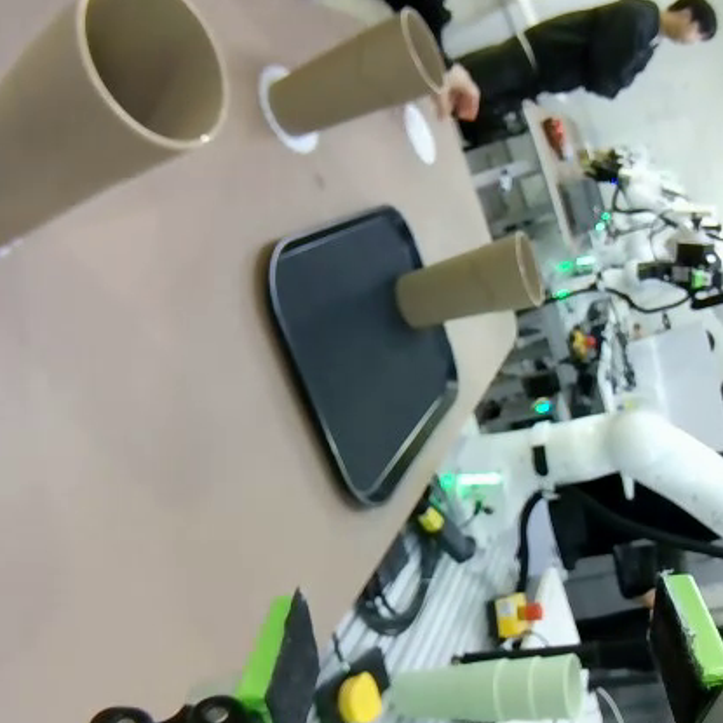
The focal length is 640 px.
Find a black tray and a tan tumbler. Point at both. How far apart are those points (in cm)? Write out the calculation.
Black tray: at (377, 377), depth: about 66.7 cm
Tan tumbler: at (28, 155), depth: about 20.7 cm
Offset across the image: about 13.3 cm
Depth offset = 66.7 - 20.7 = 46.0 cm
Distance = sqrt(offset across the image^2 + depth offset^2) = sqrt(13.3^2 + 46.0^2) = 47.9 cm
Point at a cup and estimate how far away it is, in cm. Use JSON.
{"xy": [389, 67], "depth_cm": 51.7}
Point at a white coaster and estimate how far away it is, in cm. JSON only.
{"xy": [304, 145], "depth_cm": 61.6}
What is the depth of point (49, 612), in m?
0.277
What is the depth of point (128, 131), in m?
0.198
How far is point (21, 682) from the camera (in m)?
0.248
